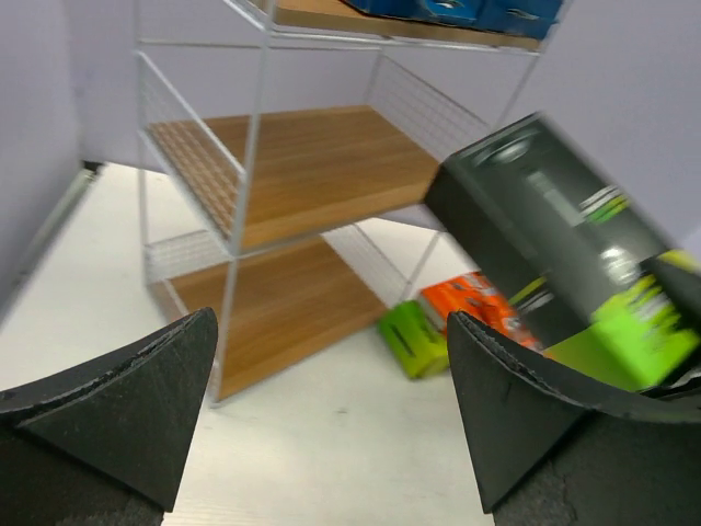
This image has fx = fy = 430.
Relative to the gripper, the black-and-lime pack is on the right.
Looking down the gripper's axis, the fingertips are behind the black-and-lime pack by 0.107 m.
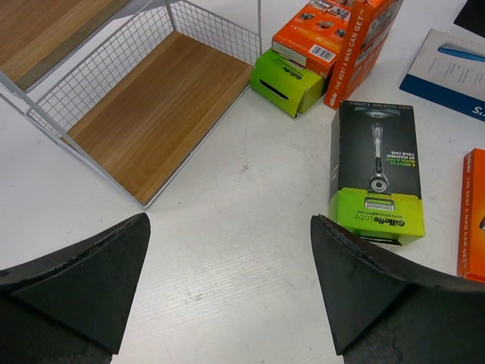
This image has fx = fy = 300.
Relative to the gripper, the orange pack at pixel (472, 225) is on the right.
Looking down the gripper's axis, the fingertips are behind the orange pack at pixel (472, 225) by 0.111 m.
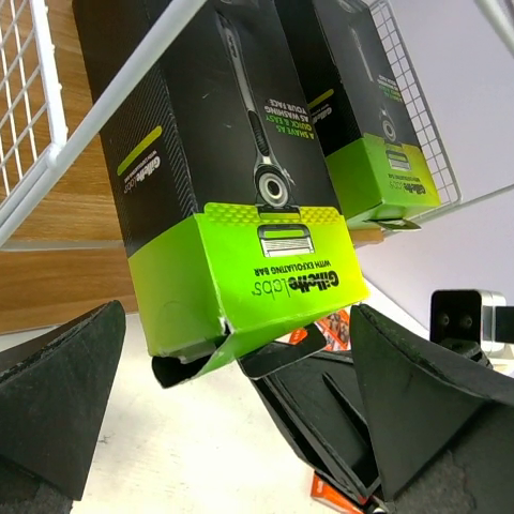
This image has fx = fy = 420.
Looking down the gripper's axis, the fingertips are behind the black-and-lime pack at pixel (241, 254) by 0.021 m.
